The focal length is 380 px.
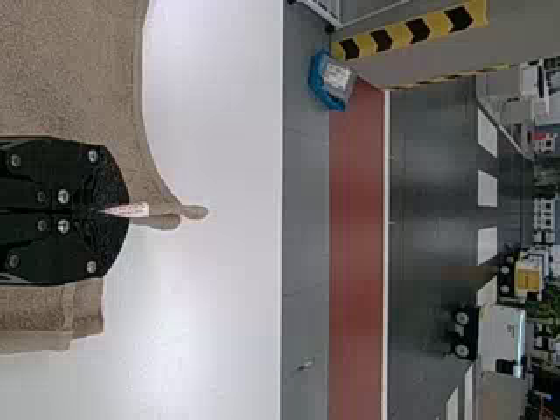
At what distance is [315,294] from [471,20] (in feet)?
5.14

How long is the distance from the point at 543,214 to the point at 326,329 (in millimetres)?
13571

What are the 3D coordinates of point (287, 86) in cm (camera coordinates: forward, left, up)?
(189.5, -3.6, 61.6)

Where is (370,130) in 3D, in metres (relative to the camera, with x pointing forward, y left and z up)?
(2.745, -0.637, 0.568)

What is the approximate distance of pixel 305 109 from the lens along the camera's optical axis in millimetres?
2033

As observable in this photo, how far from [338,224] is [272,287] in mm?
1897

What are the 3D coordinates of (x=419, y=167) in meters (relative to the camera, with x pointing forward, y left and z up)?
(3.670, -1.309, 0.407)

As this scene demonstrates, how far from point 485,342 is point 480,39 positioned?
364.4 cm

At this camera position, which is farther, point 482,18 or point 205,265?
point 482,18

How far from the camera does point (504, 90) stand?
5.88 meters

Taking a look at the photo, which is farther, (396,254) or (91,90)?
(396,254)

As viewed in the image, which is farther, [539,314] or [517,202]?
[517,202]

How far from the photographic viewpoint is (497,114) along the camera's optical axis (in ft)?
22.76

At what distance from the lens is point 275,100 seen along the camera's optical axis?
1.635ft

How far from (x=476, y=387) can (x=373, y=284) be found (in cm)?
434.5

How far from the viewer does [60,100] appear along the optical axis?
276mm

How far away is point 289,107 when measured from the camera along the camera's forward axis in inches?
75.12

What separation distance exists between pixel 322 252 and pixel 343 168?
56.5cm

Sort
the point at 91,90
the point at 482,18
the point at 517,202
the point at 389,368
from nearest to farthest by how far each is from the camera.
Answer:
1. the point at 91,90
2. the point at 482,18
3. the point at 389,368
4. the point at 517,202

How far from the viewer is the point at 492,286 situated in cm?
733.2

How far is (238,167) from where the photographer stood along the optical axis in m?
0.44

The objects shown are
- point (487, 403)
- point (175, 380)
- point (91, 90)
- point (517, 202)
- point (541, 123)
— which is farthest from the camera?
point (541, 123)

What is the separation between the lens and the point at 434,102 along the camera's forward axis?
4.11m
